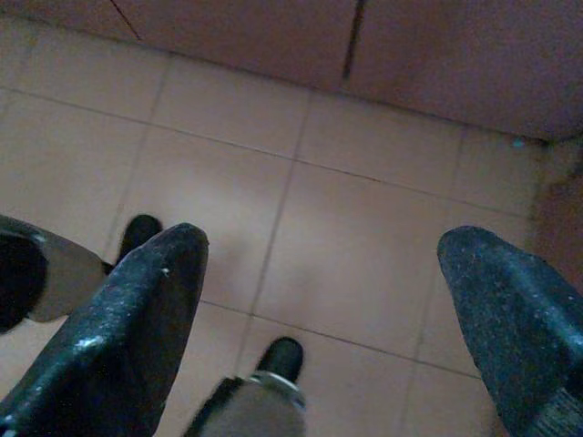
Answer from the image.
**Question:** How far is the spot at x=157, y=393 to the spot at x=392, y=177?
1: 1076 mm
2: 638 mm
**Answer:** 2

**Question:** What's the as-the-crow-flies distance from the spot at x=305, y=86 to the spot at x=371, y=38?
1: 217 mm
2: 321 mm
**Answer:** 1

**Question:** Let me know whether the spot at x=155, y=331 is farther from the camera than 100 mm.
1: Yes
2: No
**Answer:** 2

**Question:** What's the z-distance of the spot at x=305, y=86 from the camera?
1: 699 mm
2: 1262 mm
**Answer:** 1

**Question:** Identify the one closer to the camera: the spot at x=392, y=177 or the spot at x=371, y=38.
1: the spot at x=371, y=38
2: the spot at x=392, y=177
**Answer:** 1

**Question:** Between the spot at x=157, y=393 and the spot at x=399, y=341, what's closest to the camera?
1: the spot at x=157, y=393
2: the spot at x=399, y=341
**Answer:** 1

